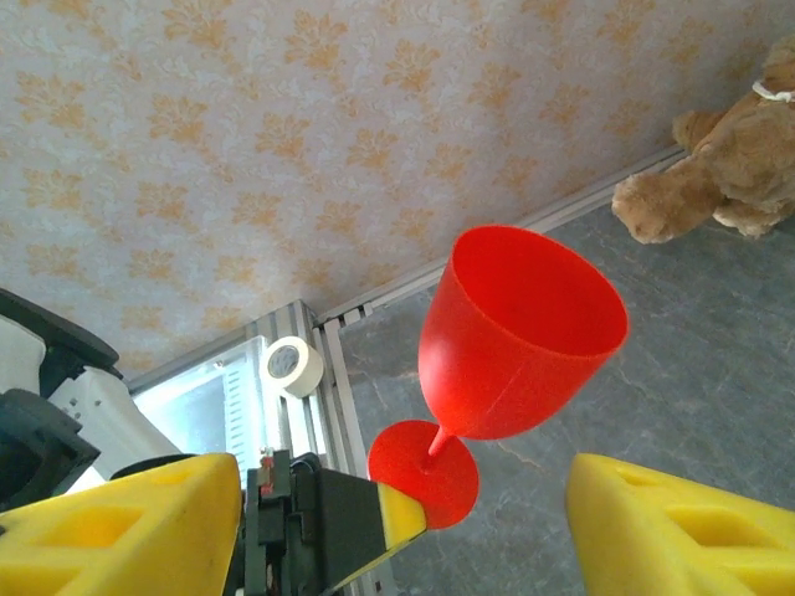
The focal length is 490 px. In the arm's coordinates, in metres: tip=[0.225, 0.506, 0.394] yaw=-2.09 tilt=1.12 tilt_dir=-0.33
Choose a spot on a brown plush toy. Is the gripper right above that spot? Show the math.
Brown plush toy: at (735, 179)
Going straight down, the gripper lands: below the image
Gap right in the image ≈ 0.182 m
Gap up in the image ≈ 0.255 m
Image right, in the arm's axes = (cos(yaw), sin(yaw)) = (cos(-2.09), sin(-2.09)) = (-0.496, -0.868)
Image up, in the arm's axes = (-sin(yaw), cos(yaw)) = (0.868, -0.496)
Move = gap right × image right + gap up × image up = 0.182 × (-0.496, -0.868) + 0.255 × (0.868, -0.496) = (0.131, -0.284) m
Goal = tip + move = (0.225, 0.506) + (0.131, -0.284) = (0.356, 0.222) m
Length of the move = √(0.131² + (-0.284)²) = 0.313 m
Lined up (within 0.02 m)? 0.313 ≥ 0.02, so no
